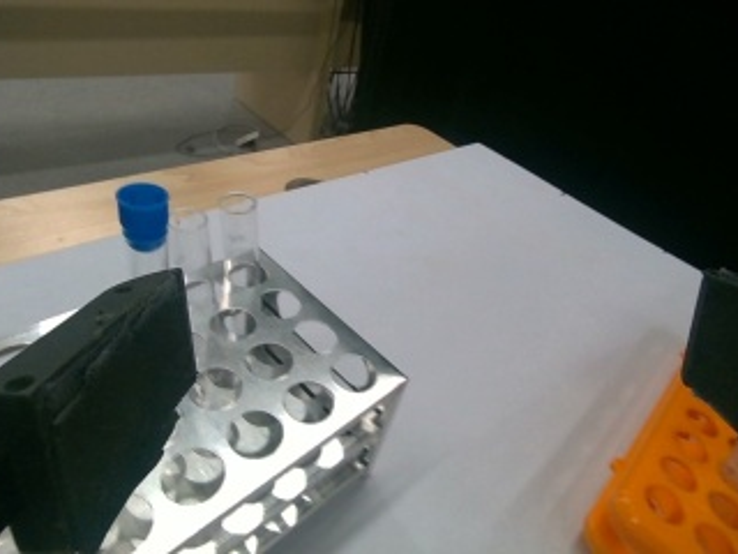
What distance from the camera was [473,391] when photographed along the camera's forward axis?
30.5 cm

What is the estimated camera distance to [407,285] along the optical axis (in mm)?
372

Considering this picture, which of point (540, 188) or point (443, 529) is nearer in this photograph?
point (443, 529)

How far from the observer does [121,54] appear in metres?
1.402

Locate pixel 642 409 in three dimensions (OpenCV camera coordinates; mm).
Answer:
(179, 87, 320)

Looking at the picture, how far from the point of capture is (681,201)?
101.5 cm

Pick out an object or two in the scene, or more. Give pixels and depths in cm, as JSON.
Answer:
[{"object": "blue-capped tube", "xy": [144, 213], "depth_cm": 16.5}, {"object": "silver metal rack", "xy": [291, 393], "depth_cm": 18.7}]

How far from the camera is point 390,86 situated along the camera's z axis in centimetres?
145.7

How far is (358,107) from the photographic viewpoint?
1.517m

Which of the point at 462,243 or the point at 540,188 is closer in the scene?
the point at 462,243

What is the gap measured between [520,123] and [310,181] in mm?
941

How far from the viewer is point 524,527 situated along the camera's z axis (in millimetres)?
242

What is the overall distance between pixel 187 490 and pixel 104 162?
178.1cm

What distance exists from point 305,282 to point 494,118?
1135 mm

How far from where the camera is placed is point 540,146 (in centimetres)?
123.9

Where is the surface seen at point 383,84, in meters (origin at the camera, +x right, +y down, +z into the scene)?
(0.045, -0.560, 1.452)

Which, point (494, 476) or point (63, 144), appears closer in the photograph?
point (494, 476)

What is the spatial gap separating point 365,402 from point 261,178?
0.343 m
